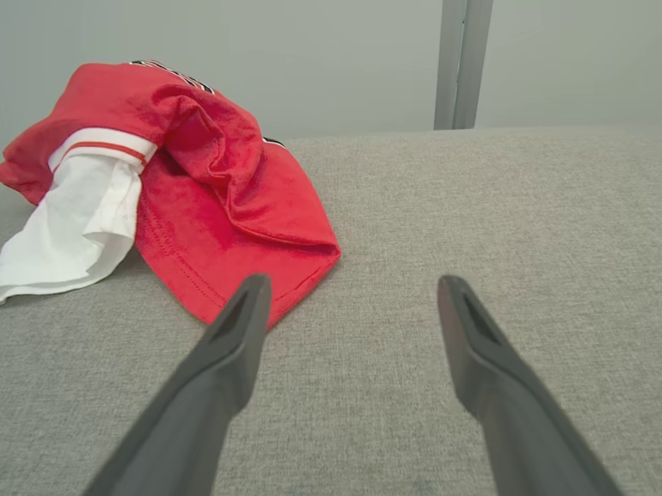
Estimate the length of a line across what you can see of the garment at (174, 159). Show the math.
Real span ≈ 12.4 cm
Edge pixels: (158, 275), (186, 76)
Span in pixels = sqrt((186 - 158)^2 + (275 - 76)^2) = 201 px
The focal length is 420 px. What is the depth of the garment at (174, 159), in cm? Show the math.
Depth = focal length * real span / span in pixels = 420 * 12.4 / 201 = 25.9 cm
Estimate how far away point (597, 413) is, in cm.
16.9
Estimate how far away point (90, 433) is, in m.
0.178
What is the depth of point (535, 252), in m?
0.242
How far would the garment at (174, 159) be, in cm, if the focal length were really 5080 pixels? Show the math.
Depth = focal length * real span / span in pixels = 5080 * 12.4 / 201 = 313.4 cm
